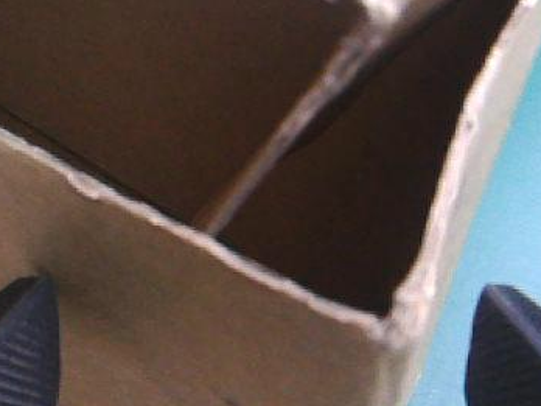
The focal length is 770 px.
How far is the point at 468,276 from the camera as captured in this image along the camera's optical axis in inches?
12.91

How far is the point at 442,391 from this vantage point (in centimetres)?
29.4

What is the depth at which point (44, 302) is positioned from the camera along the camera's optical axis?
0.114m

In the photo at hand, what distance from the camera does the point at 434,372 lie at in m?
0.299

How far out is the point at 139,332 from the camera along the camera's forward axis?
0.130m

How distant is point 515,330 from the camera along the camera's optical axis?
0.105m

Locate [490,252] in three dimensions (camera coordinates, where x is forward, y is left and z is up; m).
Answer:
(0.336, -0.094, -0.021)

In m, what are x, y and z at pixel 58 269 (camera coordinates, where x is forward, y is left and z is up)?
(0.132, 0.036, -0.011)

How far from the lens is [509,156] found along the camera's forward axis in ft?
1.221

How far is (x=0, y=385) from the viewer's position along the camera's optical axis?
99 mm

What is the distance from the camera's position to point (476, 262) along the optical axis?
0.333 metres
